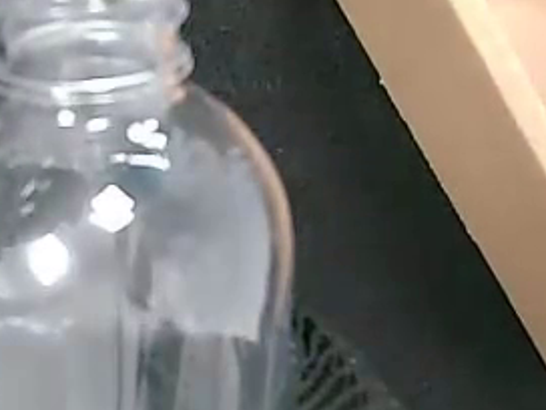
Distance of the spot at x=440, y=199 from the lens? 0.249 metres
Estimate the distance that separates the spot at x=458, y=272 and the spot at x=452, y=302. 0.008 metres
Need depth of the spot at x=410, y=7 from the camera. 0.201 metres
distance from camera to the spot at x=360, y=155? 0.240 metres
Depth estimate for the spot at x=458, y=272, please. 0.253 metres
